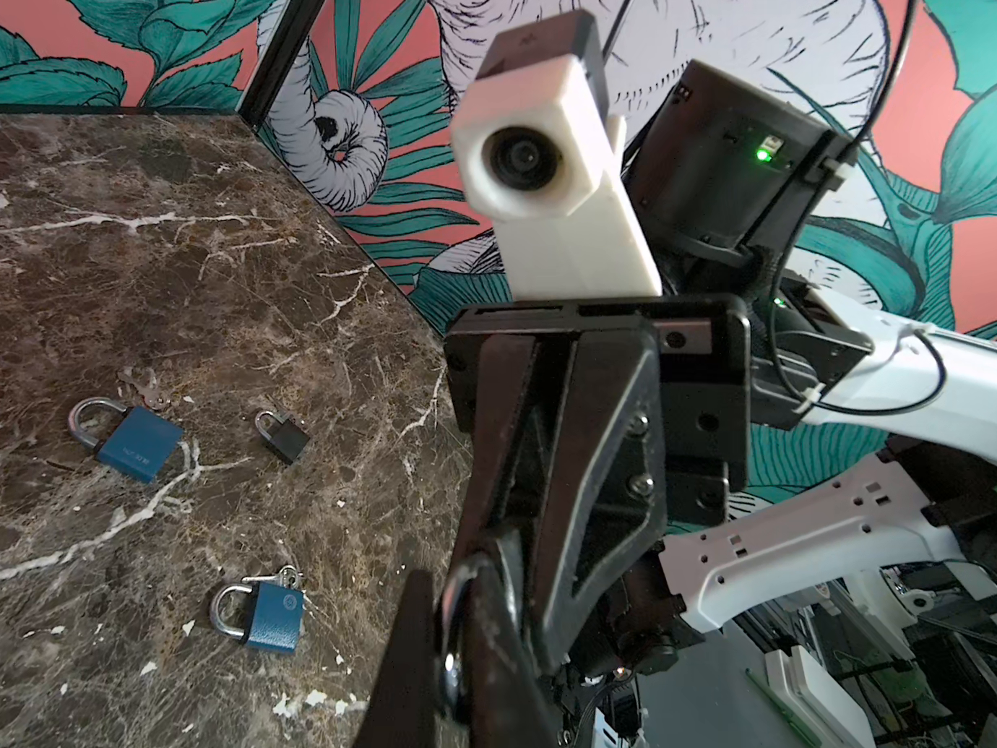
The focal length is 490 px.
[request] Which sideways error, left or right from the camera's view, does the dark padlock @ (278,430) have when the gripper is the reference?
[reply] left
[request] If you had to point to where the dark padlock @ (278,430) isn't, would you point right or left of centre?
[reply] right
